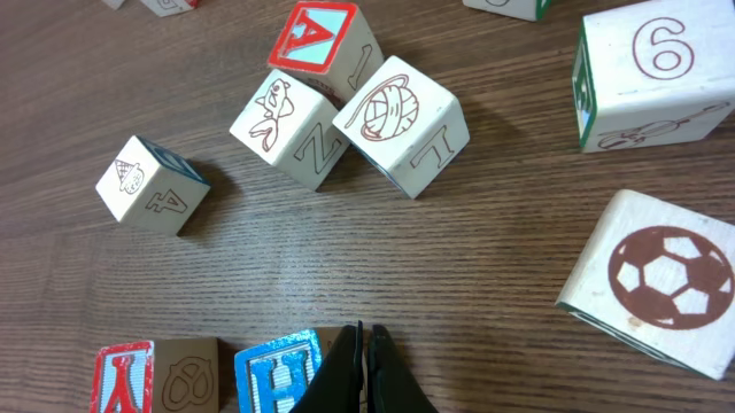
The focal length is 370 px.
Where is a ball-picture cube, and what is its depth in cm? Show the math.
Pixel: (649, 286)
Edge pixels: (635, 346), (701, 214)
Span in pixels = sqrt((701 - 635)^2 + (346 - 214)^2) = 148 px
Physical span ≈ 3.1 cm
Depth = focal length * physical span / span in pixels = 370 * 3.1 / 148 = 7.8 cm
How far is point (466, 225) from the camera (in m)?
0.13
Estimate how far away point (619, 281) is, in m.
0.08
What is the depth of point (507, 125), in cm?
13.0
